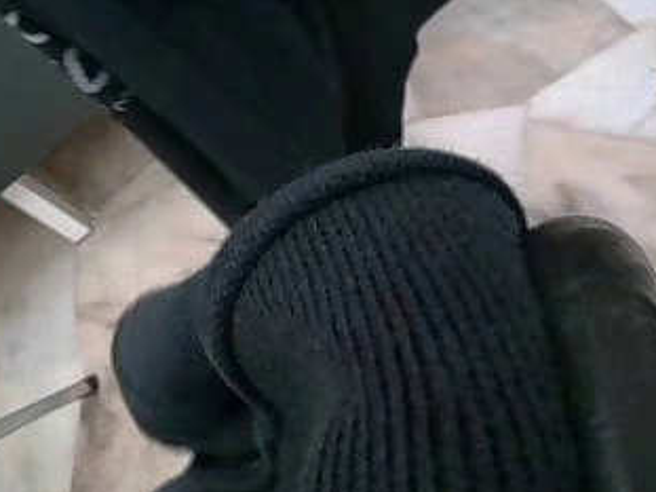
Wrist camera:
How far away does point (218, 296) sit from the point where this was shot?
[A] 7.5 centimetres
[B] 12.9 centimetres
[C] 38.2 centimetres
[D] 22.2 centimetres
Answer: [A] 7.5 centimetres
How far away does point (638, 262) sit from the point where this was shot?
[A] 7.7 centimetres
[B] 4.3 centimetres
Answer: [A] 7.7 centimetres
How far away does point (361, 381) sit from the point where this was shot?
[A] 1.7 centimetres
[B] 6.3 centimetres
[C] 3.3 centimetres
[D] 0.9 centimetres
Answer: [B] 6.3 centimetres
